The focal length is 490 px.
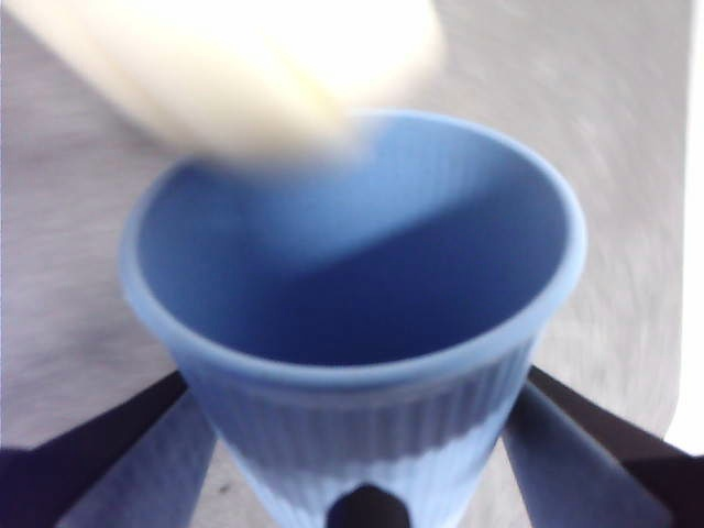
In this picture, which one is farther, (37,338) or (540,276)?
(37,338)

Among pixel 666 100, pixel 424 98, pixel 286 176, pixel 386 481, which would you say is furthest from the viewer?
pixel 666 100

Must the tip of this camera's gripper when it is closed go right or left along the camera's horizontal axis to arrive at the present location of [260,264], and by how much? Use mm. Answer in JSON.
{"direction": "left", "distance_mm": 26}

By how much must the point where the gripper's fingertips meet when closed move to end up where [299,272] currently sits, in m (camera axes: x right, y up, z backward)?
(-0.017, 0.023, -0.003)

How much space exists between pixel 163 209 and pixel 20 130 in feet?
0.303

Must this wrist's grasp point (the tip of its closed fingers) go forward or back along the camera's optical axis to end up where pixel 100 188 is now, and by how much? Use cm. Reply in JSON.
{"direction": "forward", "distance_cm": 3.6}

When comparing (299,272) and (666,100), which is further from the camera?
(666,100)

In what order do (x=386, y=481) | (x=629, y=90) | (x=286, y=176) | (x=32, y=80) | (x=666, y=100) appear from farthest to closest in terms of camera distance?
1. (x=666, y=100)
2. (x=629, y=90)
3. (x=32, y=80)
4. (x=286, y=176)
5. (x=386, y=481)

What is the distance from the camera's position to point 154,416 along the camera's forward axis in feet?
0.268

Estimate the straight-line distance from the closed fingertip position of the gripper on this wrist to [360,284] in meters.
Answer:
0.022

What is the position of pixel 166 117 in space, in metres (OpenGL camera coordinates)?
(-0.065, 0.049, -0.166)

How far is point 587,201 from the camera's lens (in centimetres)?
45.6

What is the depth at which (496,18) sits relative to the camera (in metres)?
0.314

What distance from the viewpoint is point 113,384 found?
0.600 ft

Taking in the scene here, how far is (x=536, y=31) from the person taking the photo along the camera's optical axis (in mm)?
348

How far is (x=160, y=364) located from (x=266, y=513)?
157 millimetres

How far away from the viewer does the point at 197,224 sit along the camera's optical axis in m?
0.106

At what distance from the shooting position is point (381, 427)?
0.072m

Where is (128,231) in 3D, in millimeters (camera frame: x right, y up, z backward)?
(-39, 5, -83)

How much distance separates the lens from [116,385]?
0.184 m

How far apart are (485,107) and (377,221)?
0.730 ft

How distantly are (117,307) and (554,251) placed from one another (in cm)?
15.3

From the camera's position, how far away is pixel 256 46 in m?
0.130

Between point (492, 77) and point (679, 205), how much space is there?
482 mm

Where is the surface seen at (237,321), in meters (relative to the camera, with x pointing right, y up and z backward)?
(-0.031, -0.015, -0.124)

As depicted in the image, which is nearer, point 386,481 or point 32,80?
point 386,481
